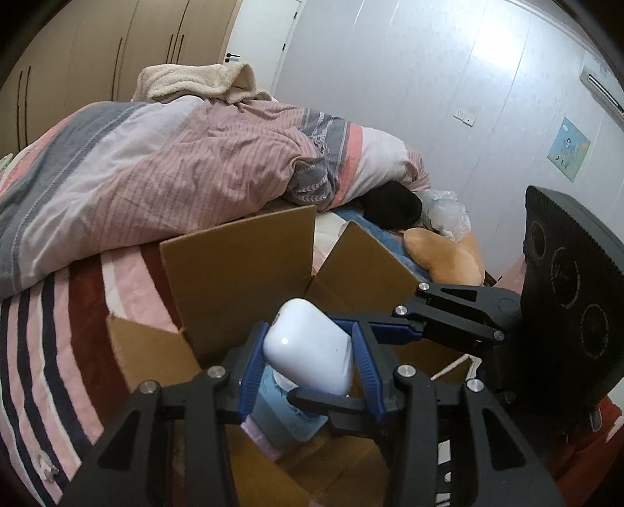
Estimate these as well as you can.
Tell me how far into the scene the tan cushion at (445, 257) sits, measured from the camera. Report lengths in millimetres. Leave out the unit.
442
Point (296, 100) is how far from the camera in millimetres? Leave out the unit.
2198
Compute the depth of the open cardboard box at (242, 273) in camera coordinates. Report lengths in millimetres. Leave out the unit.
176
Depth to the white earbud case at (310, 347), please. Report lengths in millimetres. Leave out the unit.
99
Estimate the real-world distance between the white earbud case at (310, 347) and the open cardboard box at (242, 273). Report lengths in millimetres. Leave out the unit.
97
What distance separates point (181, 332) from the camera in millimetres? Leave out the unit.
154
Would point (398, 200) be farther from the viewpoint than point (410, 312)?
yes
How far are the tan cushion at (445, 257) and point (379, 208) from each other in millimetres? Leave out the unit.
203
